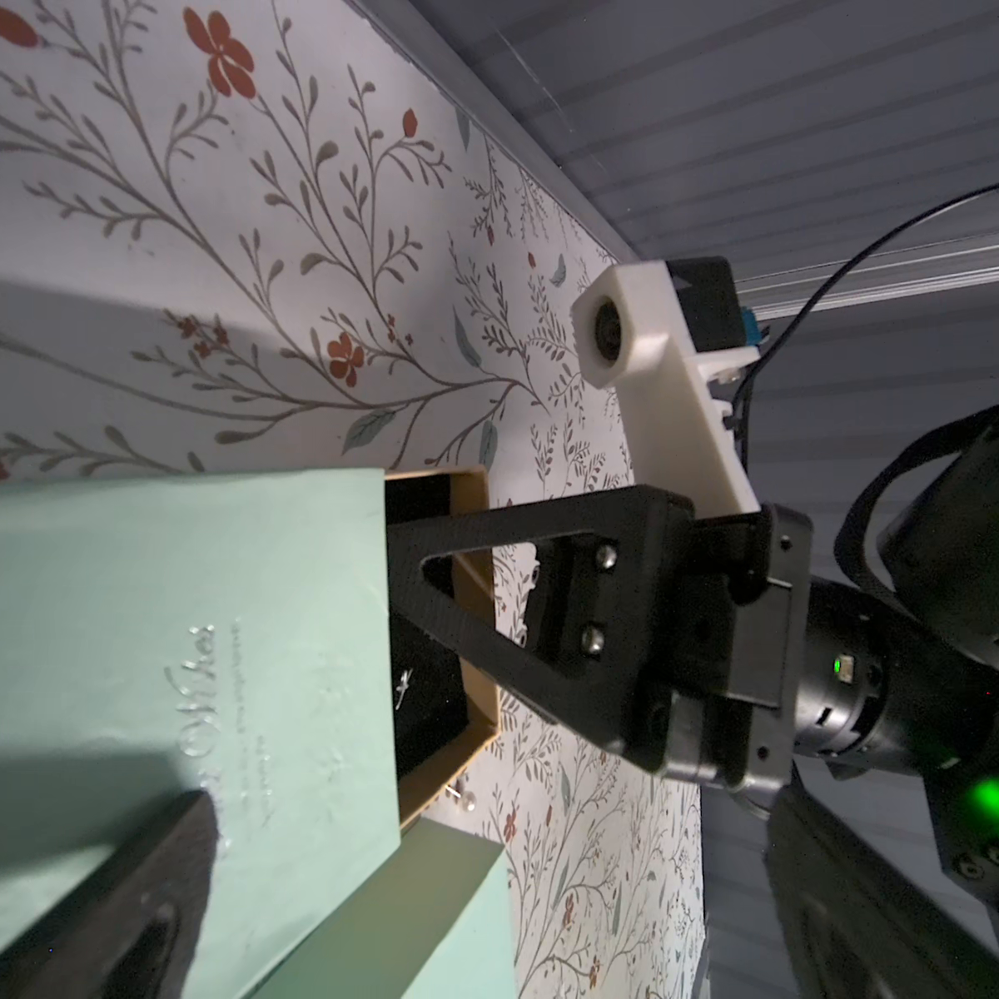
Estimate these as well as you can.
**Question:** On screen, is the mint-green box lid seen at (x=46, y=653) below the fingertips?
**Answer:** no

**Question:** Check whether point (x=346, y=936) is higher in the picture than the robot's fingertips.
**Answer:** no

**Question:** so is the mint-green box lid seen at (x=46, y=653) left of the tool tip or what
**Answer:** yes

